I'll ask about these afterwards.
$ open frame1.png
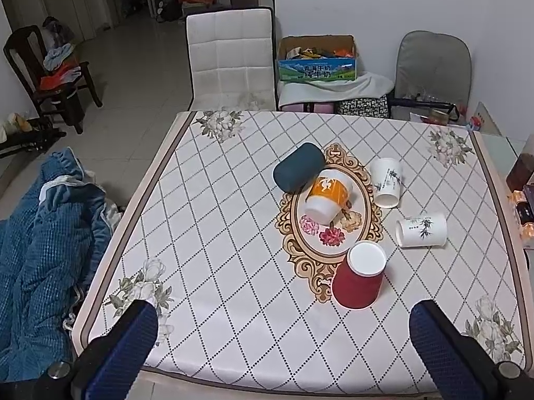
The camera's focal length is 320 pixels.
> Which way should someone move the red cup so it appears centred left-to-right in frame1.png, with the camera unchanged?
left
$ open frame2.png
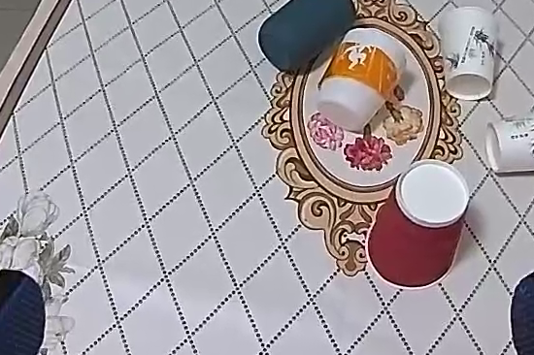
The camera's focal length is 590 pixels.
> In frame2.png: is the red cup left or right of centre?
right
